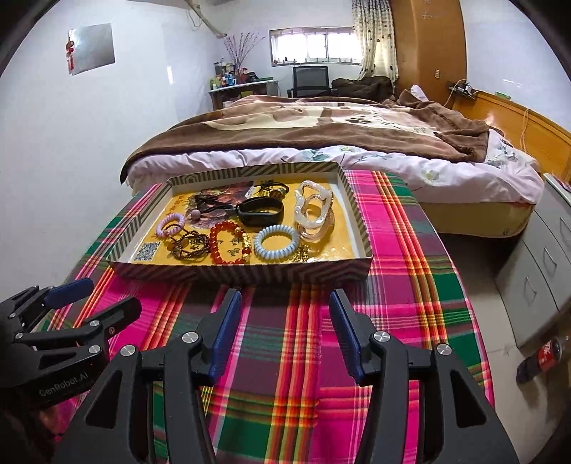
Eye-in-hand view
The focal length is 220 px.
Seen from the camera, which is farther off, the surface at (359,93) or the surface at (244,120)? surface at (359,93)
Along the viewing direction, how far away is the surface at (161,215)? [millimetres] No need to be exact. 350
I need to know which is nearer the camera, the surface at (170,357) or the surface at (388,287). surface at (170,357)
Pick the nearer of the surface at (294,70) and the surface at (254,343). surface at (254,343)
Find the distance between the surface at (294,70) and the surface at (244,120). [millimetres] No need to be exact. 1905
